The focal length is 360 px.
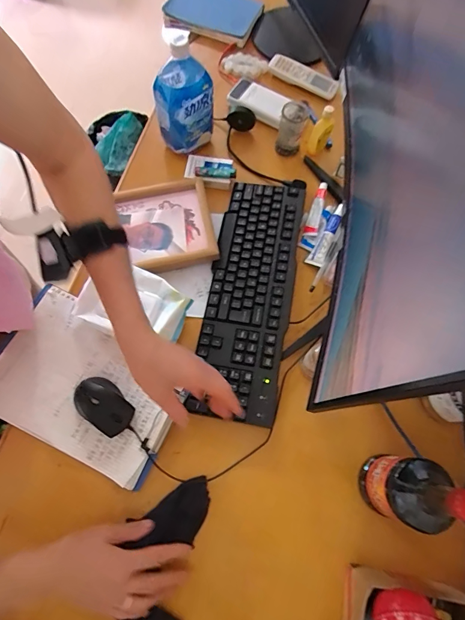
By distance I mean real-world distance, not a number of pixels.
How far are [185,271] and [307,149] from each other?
1.326 feet

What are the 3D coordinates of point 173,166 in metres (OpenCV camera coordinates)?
(-0.126, -0.305, 0.757)

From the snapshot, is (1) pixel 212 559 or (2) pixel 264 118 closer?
(1) pixel 212 559

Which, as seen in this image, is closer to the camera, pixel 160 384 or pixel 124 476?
pixel 160 384

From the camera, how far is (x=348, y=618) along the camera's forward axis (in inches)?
18.60

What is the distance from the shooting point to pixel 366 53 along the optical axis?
32.88 inches

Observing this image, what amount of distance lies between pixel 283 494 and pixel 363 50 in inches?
37.82

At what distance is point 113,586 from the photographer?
42.1cm

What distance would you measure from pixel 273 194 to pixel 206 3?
1.886 ft

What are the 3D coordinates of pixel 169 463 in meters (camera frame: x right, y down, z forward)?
(-0.095, 0.232, 0.537)

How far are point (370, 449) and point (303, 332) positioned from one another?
21.2cm

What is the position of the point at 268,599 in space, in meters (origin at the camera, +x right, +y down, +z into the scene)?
(0.050, 0.398, 0.488)

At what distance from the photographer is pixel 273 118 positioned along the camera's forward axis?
77.2 cm

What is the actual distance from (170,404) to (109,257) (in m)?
0.185

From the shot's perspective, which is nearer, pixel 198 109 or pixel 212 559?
pixel 212 559

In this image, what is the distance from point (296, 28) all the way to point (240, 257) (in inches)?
25.86

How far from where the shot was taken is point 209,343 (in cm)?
58.9

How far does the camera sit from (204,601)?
1.603 ft

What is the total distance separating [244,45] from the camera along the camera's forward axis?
85.7 centimetres

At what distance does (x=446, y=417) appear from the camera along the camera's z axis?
54.3cm

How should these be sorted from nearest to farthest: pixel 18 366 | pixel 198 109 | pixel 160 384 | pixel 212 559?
pixel 160 384, pixel 212 559, pixel 18 366, pixel 198 109

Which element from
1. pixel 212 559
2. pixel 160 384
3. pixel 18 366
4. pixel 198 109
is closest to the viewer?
pixel 160 384

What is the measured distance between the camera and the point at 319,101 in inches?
32.61
